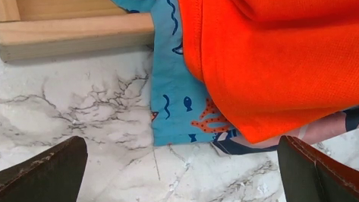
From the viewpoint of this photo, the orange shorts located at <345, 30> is 8.8 in away.
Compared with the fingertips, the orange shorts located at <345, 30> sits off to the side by 4.2 in right.
